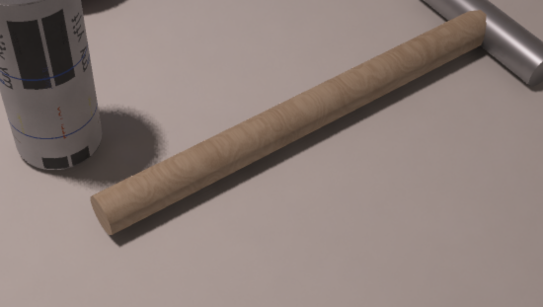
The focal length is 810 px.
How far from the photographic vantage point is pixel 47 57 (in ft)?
1.361

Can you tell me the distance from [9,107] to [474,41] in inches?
12.05

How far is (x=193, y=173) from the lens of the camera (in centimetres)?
46.2

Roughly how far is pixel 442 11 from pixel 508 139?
0.373 ft

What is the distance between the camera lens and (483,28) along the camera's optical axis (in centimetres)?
55.7

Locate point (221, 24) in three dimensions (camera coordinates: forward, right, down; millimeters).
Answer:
(579, -36, -92)

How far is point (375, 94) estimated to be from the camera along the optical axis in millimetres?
522

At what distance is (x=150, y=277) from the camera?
0.441m

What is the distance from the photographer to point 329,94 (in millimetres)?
505

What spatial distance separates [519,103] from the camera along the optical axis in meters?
0.544

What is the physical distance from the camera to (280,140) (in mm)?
490

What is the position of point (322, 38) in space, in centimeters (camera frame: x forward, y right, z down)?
(57.4, 3.5, -8.0)

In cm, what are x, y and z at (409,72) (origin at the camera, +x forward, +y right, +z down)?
(53.1, 8.8, -5.2)

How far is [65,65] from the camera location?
426 millimetres
